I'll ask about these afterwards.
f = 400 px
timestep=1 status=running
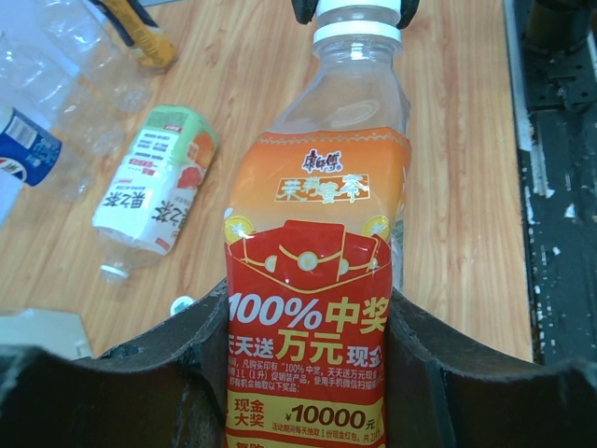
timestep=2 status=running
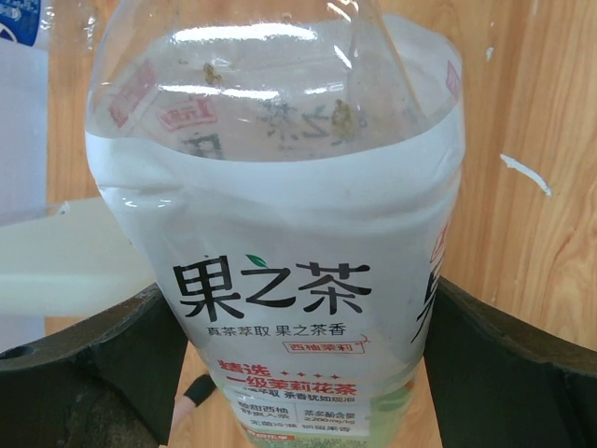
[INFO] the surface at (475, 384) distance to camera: 9.5 cm
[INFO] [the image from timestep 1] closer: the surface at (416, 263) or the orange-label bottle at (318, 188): The orange-label bottle at (318, 188)
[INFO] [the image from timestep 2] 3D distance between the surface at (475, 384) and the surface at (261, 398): 6.7 cm
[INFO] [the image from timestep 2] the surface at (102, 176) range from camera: 8.2 cm
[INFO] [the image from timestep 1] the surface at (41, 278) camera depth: 54.1 cm
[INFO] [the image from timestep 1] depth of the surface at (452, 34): 52.2 cm
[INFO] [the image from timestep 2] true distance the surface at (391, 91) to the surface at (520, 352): 5.6 cm
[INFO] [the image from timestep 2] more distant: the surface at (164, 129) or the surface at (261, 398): The surface at (261, 398)
